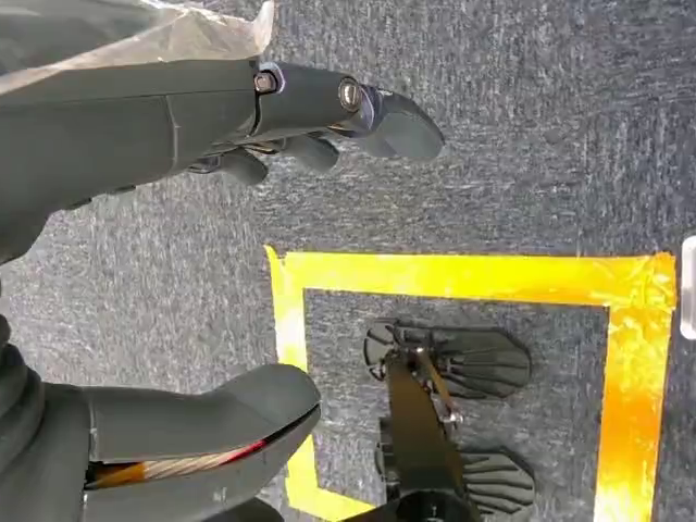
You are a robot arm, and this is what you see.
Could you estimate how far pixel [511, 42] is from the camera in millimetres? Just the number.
574

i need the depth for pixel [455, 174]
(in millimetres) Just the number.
633

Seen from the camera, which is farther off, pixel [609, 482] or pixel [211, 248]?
pixel [211, 248]

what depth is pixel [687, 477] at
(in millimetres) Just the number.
581

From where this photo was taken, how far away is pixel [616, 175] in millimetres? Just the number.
552

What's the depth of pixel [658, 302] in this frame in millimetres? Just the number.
558

